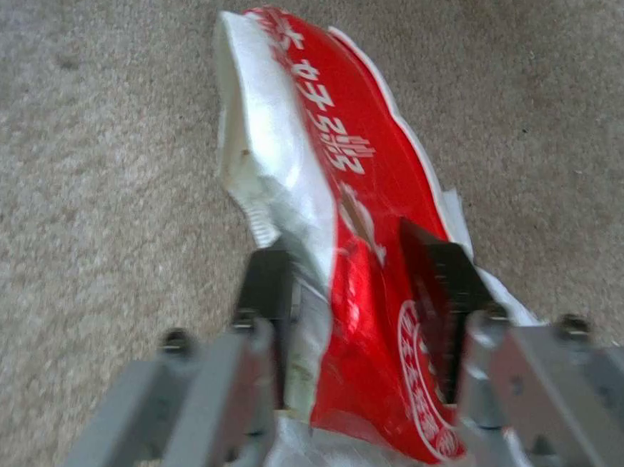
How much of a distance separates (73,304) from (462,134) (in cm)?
20.1

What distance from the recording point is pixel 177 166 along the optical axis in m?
0.173

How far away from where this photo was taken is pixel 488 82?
205 mm

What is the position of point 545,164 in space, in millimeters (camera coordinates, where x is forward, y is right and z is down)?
(189, 130, -29)

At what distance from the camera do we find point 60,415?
0.449 ft

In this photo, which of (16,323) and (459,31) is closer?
(16,323)

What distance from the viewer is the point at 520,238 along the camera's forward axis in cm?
17.3

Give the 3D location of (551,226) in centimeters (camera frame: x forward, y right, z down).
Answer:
(17.7, 12.5, -0.3)

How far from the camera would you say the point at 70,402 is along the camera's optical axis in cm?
13.9

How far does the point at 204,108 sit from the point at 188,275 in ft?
0.230

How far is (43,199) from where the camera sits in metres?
0.164

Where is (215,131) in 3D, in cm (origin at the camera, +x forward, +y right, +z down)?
(17.6, -4.8, -3.8)

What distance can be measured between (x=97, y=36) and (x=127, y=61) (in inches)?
0.85

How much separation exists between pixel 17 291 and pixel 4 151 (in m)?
0.057

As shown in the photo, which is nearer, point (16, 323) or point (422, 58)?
point (16, 323)

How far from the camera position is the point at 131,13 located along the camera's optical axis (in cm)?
20.2

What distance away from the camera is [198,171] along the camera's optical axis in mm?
173

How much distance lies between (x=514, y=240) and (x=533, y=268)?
0.013 meters

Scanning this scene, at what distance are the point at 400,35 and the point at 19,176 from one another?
0.688 ft

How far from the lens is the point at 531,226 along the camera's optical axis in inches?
6.93
